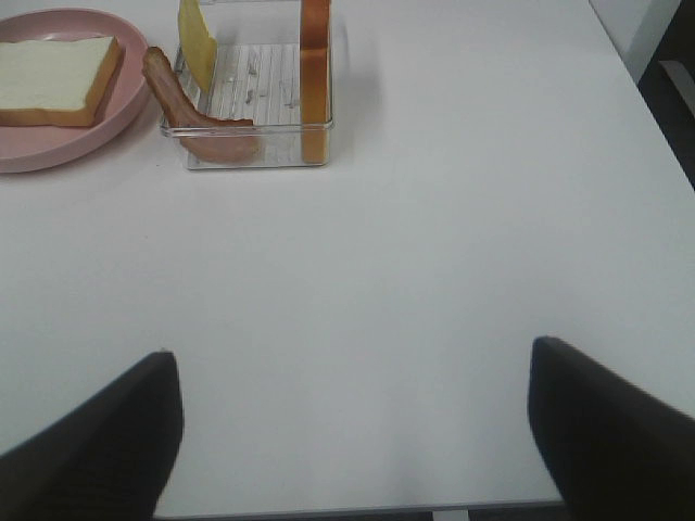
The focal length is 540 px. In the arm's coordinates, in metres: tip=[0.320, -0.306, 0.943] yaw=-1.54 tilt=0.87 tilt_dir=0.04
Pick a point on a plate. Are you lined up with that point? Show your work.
Plate: at (29, 149)
Where the gripper would land, going straight down: (342, 483)
Gap right in the image ≈ -0.263 m
Gap up in the image ≈ 0.265 m
Image right, in the arm's axes = (cos(yaw), sin(yaw)) = (cos(-1.54), sin(-1.54)) = (0.031, -1.000)
Image up, in the arm's axes = (-sin(yaw), cos(yaw)) = (1.000, 0.031)
Move = gap right × image right + gap up × image up = -0.263 × (0.031, -1.000) + 0.265 × (1.000, 0.031) = (0.257, 0.271) m
Goal = tip + move = (0.320, -0.306) + (0.257, 0.271) = (0.577, -0.035) m
Distance to move = √(0.257² + 0.271²) = 0.373 m
Lined up (within 0.02 m)? 0.373 ≥ 0.02, so no
